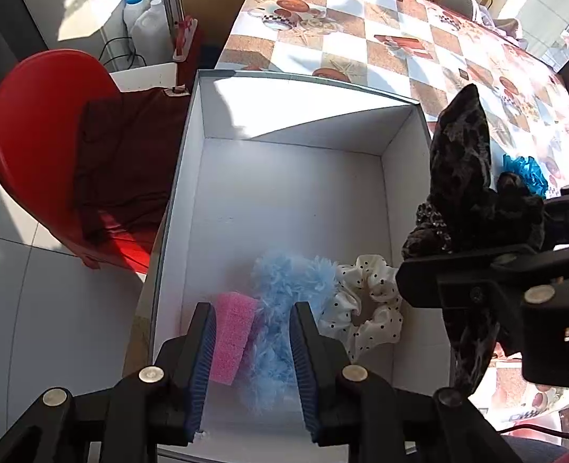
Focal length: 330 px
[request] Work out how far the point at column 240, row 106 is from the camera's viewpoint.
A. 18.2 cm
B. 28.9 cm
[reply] B.
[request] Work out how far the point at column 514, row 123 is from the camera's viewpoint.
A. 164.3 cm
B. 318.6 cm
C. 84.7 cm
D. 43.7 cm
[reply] D.
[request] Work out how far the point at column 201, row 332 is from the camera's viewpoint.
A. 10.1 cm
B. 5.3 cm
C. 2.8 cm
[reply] A.
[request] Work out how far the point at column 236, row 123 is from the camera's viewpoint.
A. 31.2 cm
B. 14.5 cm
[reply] A.
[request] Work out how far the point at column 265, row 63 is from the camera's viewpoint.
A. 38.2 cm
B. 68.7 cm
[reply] A.
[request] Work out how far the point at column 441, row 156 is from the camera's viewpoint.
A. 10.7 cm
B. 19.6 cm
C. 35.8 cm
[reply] A.
